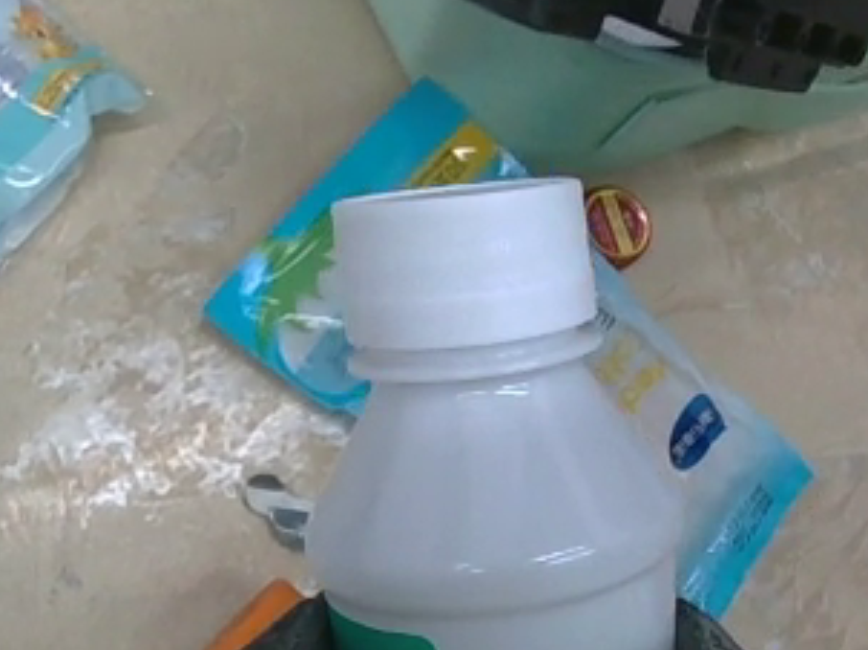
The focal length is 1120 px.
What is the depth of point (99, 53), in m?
0.294
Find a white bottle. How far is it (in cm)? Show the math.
Location: (495, 530)
Edges: (335, 614), (675, 608)
Size in pixels = √((675 − 335)² + (614 − 608)²) = 340 px
Actual size ≈ 3.8 cm
Distance = focal length × actual size / size in pixels = 1120 × 3.8 / 340 = 12.5 cm
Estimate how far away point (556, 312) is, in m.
0.120
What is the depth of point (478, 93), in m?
0.314
